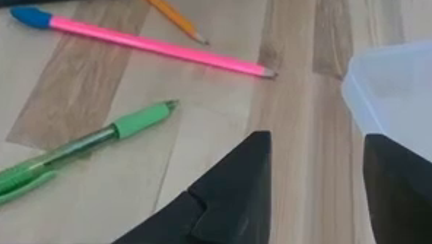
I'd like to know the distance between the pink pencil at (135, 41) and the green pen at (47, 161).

Just about 0.10 m.

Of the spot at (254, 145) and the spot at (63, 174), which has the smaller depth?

Should be the spot at (254, 145).

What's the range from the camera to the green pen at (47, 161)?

About 0.27 m.

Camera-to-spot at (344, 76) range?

It's 0.34 m away.

